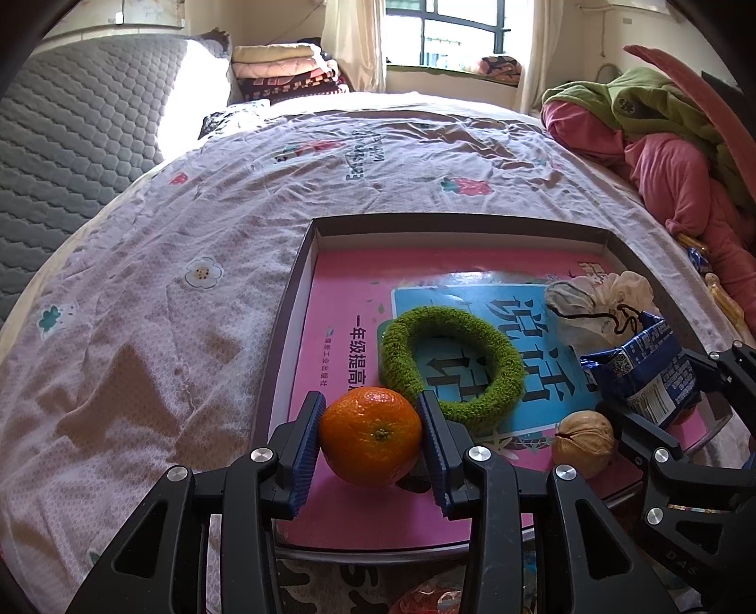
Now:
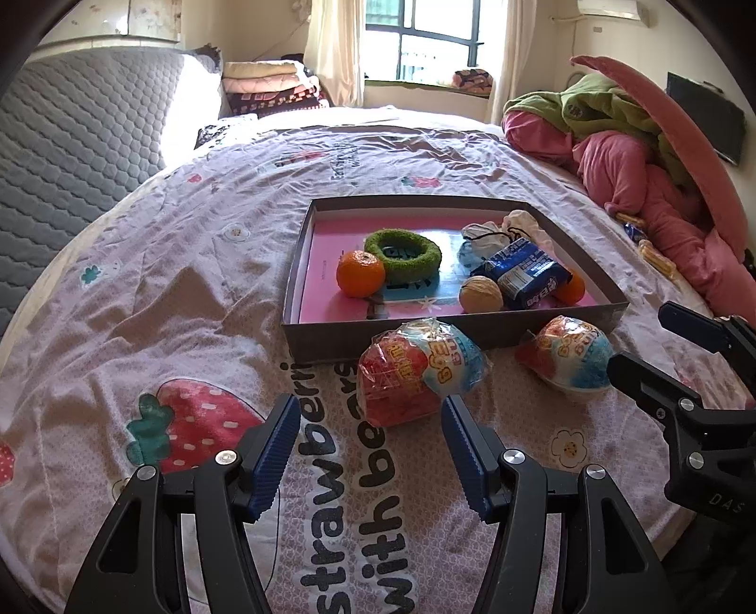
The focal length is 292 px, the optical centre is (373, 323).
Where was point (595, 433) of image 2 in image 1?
out of view
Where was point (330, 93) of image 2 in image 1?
[349, 78]
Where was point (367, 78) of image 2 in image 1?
[389, 63]
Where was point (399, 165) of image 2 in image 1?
[436, 160]
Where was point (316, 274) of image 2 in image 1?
[314, 367]
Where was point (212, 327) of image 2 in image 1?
[164, 448]
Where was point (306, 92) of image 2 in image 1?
[324, 76]
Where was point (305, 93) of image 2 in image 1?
[323, 77]
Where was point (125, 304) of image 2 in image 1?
[70, 384]
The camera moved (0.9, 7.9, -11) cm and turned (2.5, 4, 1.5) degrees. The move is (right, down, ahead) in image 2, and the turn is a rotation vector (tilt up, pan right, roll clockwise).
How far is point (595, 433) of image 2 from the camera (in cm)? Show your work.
Same point in image 1: out of view, so can't triangulate
Estimated depth: about 15.4 cm
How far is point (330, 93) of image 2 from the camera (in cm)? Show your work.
Same point in image 1: (349, 78)
Lens distortion: too large to triangulate
Estimated depth: about 184.4 cm
